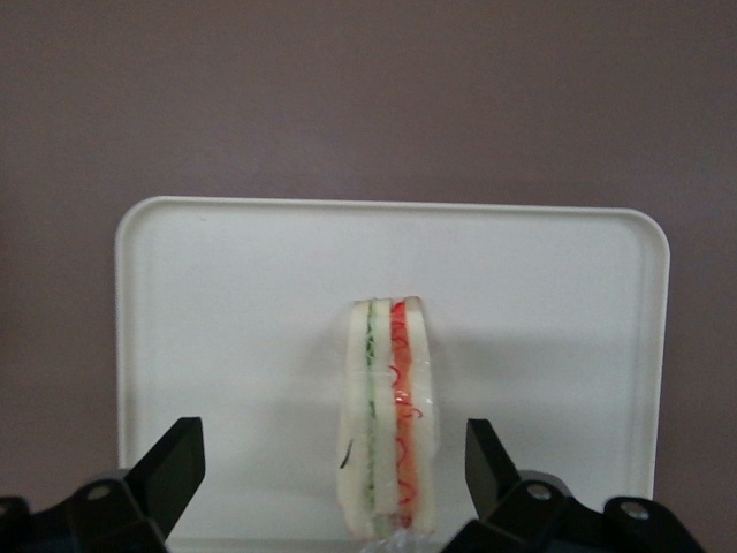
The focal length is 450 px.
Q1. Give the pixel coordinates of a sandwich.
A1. x=389, y=422

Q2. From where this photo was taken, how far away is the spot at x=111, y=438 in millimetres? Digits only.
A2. 323

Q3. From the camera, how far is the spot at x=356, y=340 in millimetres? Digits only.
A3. 293

